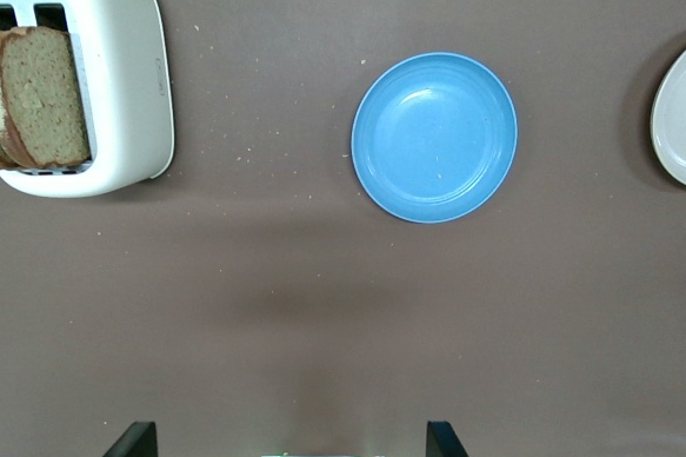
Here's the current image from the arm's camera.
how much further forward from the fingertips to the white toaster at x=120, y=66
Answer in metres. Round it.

Estimated 0.26 metres.

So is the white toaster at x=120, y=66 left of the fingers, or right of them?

Left, that's it.

